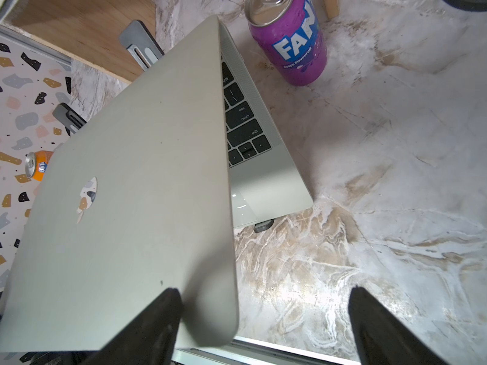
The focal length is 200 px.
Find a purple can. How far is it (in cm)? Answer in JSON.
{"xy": [283, 24], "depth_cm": 19.1}
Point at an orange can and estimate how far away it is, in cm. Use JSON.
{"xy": [36, 160], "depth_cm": 44.4}
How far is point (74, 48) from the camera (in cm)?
32.9
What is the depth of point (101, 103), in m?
0.553
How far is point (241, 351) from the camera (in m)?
0.311
